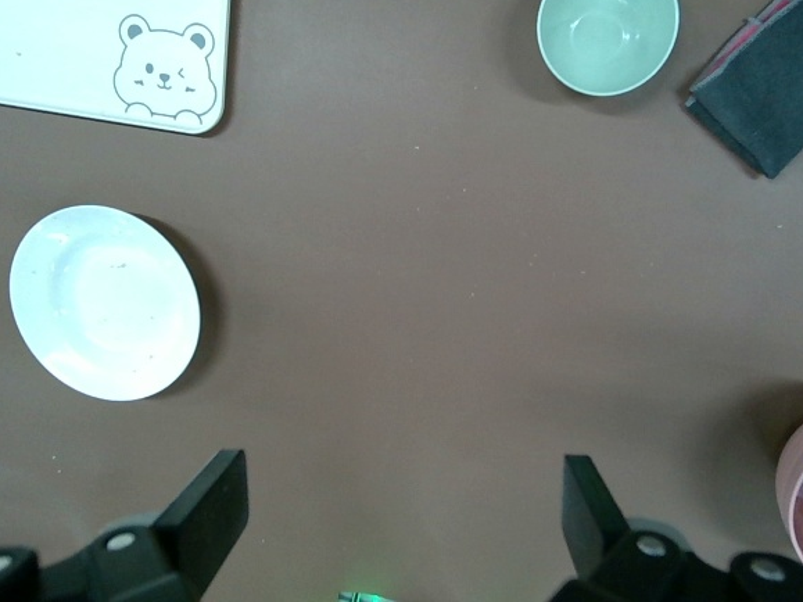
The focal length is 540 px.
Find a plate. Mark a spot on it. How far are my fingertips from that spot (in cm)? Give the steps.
Where the fingertips would meet: pixel (409, 466), depth ≈ 16.4 cm
Plate: pixel (103, 296), depth ≈ 61.2 cm
Ahead = object depth − fingertip depth = 61.2 − 16.4 = 44.8 cm
Right of the fingertips ≈ -38.2 cm
Down from the fingertips ≈ -3.1 cm
Distance = √(ahead² + right² + down²) = √(44.8² + (-38.2)² + (-3.1)²) = 59.0 cm
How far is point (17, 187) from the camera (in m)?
0.609
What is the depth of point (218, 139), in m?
0.571
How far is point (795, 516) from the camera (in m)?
0.518
